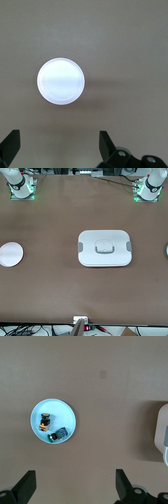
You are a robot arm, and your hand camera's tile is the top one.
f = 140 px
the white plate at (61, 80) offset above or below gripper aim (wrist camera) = 3 cm up
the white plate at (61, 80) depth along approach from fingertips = 39 cm
